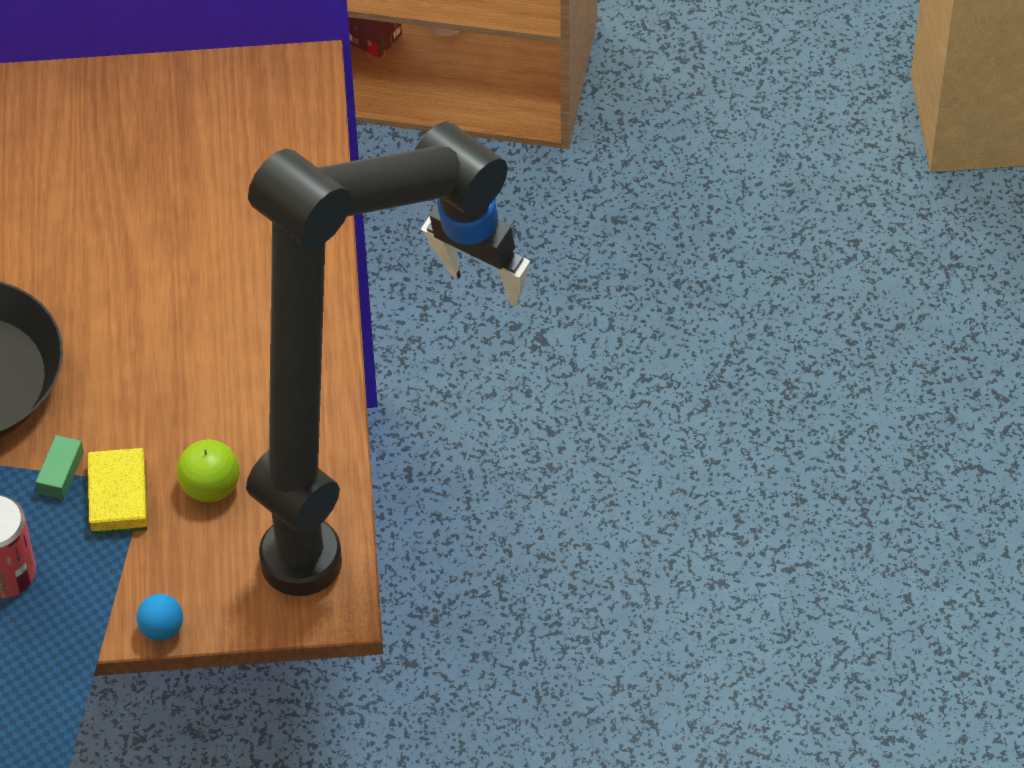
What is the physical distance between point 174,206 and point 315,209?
861 millimetres

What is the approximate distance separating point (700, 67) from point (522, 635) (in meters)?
1.097

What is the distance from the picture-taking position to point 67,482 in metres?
3.931

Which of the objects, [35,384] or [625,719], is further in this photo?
[625,719]

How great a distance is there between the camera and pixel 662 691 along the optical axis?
4.711 meters

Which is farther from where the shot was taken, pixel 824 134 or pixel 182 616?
pixel 824 134

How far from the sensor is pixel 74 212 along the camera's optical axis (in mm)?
4187

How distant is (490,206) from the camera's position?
11.945 feet

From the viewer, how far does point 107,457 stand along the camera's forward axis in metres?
3.934

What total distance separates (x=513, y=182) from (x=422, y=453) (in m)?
0.529

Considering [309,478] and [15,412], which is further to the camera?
[15,412]

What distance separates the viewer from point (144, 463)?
394.2 centimetres

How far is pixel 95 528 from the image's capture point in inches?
153.26

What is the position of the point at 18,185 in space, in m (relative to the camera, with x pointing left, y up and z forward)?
(0.614, 0.247, 4.213)

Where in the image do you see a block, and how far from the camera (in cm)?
[59, 467], 392.9 cm

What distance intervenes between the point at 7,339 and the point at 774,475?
4.333ft

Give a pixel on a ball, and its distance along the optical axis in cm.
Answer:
(159, 617), 378.0 cm

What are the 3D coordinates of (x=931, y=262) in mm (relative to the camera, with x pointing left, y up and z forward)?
(-638, 185, 5151)

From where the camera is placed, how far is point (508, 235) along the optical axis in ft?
12.092
